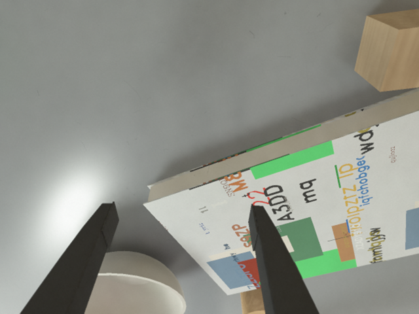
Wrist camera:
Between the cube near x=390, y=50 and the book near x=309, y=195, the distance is 0.095 m.
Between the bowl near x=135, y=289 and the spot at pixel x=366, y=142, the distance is 0.256 m.
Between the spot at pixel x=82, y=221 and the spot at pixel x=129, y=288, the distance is 0.107 m.
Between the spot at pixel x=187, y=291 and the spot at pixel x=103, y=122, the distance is 0.224 m.
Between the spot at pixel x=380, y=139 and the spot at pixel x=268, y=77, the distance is 0.072 m.
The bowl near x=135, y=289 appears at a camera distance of 0.277 m.
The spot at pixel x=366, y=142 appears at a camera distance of 0.148 m.
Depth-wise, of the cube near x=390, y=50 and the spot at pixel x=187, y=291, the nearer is the cube near x=390, y=50.
